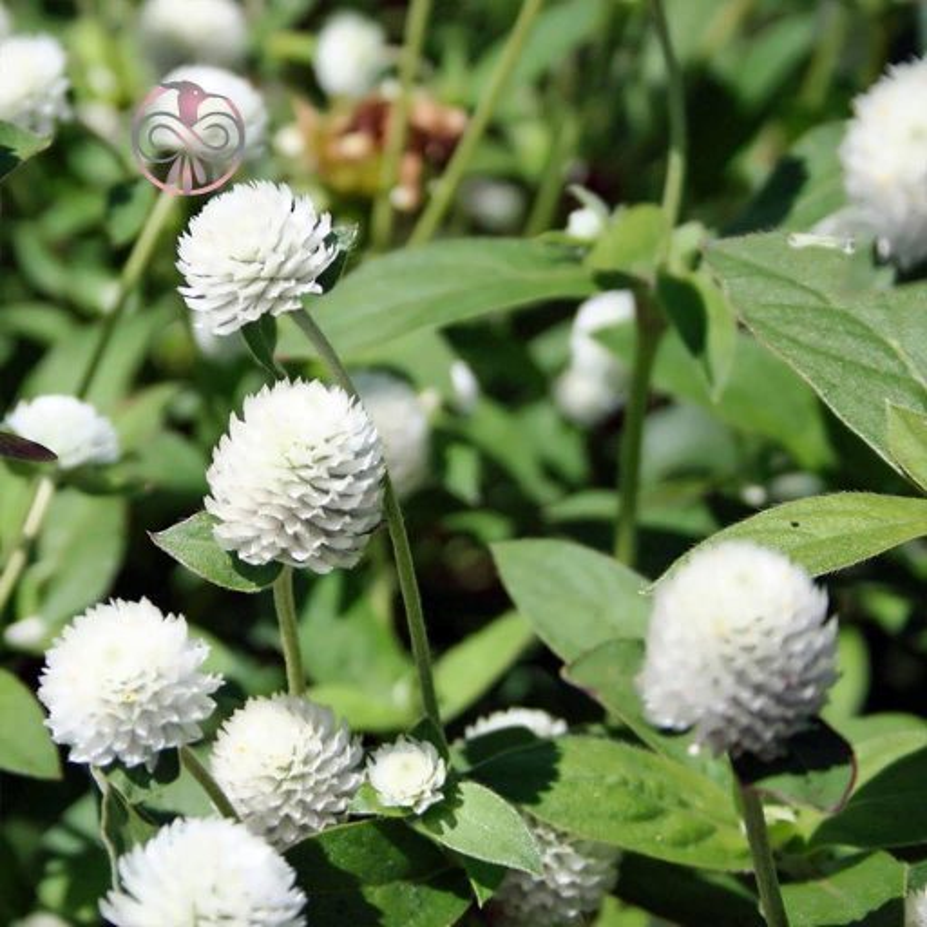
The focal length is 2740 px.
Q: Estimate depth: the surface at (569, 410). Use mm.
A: Approx. 516 mm
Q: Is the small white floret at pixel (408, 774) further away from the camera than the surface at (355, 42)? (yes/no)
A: No
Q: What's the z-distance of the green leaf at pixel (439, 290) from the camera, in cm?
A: Approx. 42 cm
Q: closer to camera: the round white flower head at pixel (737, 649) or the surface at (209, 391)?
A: The round white flower head at pixel (737, 649)
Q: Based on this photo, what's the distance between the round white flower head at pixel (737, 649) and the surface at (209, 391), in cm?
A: Approx. 20 cm
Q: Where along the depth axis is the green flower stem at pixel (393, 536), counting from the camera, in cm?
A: Approx. 32 cm
